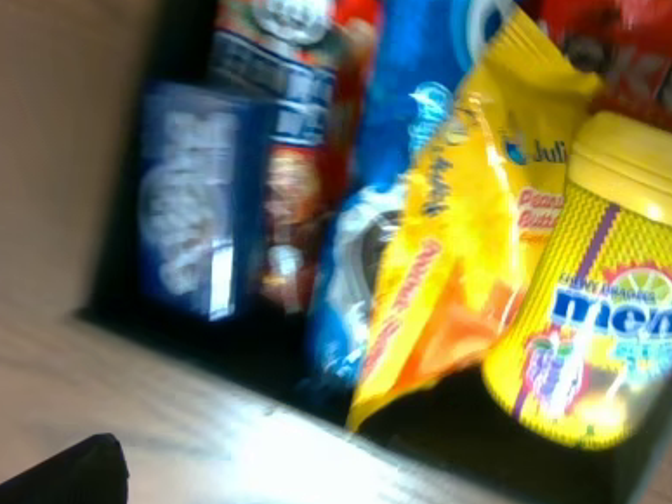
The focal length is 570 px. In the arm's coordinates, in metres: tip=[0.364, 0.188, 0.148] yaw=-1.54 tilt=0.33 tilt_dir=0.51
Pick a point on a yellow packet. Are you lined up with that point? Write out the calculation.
Yellow packet: pixel (448, 258)
Spot straight below the gripper: (431, 354)
Error right in the picture ≈ 0.005 m
Error up in the picture ≈ 0.029 m
Picture right, in the arm's axes = (cos(yaw), sin(yaw)) = (cos(-1.54), sin(-1.54)) = (0.031, -1.000)
Picture up, in the arm's axes = (-sin(yaw), cos(yaw)) = (1.000, 0.031)
Move = error right × picture right + error up × picture up = 0.005 × (0.031, -1.000) + 0.029 × (1.000, 0.031) = (0.029, -0.004) m
New position = tip + move = (0.364, 0.188) + (0.029, -0.004) = (0.393, 0.184) m
Length of the move = √(0.029² + (-0.004)²) = 0.029 m
Lined up (within 0.02 m)? 0.029 ≥ 0.02, so no
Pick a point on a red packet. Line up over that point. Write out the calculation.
Red packet: pixel (658, 47)
Spot straight below the gripper: (431, 354)
Error right in the picture ≈ 0.069 m
Error up in the picture ≈ 0.094 m
Picture right, in the arm's axes = (cos(yaw), sin(yaw)) = (cos(-1.54), sin(-1.54)) = (0.031, -1.000)
Picture up, in the arm's axes = (-sin(yaw), cos(yaw)) = (1.000, 0.031)
Move = error right × picture right + error up × picture up = 0.069 × (0.031, -1.000) + 0.094 × (1.000, 0.031) = (0.096, -0.066) m
New position = tip + move = (0.364, 0.188) + (0.096, -0.066) = (0.460, 0.122) m
Length of the move = √(0.096² + (-0.066)²) = 0.116 m
Lined up already (within 0.02 m)? 0.116 ≥ 0.02, so no
